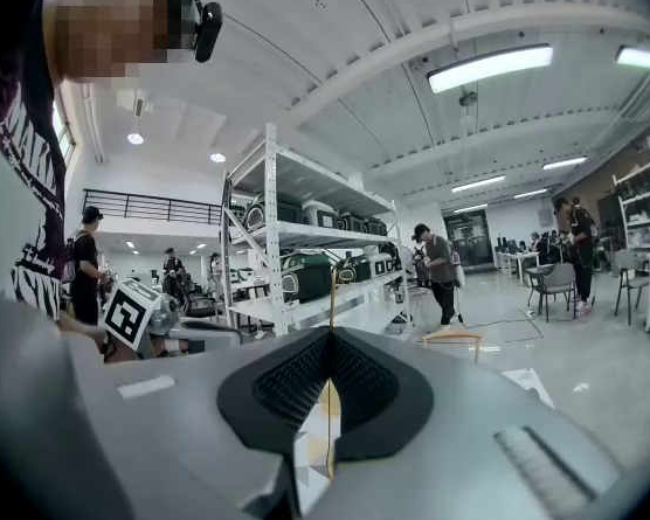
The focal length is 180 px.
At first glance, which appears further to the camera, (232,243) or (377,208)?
(377,208)

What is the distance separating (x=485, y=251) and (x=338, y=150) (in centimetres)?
468.5

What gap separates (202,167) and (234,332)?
24.192ft

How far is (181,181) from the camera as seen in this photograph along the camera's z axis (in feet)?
16.192

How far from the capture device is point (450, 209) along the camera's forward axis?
13.611 ft

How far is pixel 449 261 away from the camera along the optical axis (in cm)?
209.0

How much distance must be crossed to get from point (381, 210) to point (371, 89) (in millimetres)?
1410

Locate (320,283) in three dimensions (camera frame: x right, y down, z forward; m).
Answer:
(-0.025, 0.139, 1.046)

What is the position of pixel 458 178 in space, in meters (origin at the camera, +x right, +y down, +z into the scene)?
(3.178, -1.892, 3.250)

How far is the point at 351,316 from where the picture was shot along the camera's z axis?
1.894m

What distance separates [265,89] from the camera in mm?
1189

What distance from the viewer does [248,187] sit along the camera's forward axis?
1177mm

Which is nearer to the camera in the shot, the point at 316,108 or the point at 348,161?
the point at 316,108

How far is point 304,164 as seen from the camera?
0.953m

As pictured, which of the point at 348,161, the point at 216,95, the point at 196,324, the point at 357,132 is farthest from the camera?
the point at 348,161

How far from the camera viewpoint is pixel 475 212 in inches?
148.80

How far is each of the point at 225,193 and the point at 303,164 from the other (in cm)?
61.5

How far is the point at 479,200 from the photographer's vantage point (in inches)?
143.92

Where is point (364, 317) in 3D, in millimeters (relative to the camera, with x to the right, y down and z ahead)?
(404, 606, 1791)

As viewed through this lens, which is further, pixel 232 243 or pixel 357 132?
pixel 357 132

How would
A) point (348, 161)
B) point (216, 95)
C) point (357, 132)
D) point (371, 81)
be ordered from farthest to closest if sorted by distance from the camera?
point (348, 161) → point (357, 132) → point (371, 81) → point (216, 95)

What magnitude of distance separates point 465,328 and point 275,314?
264.4 centimetres

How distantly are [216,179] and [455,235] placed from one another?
8.523 metres
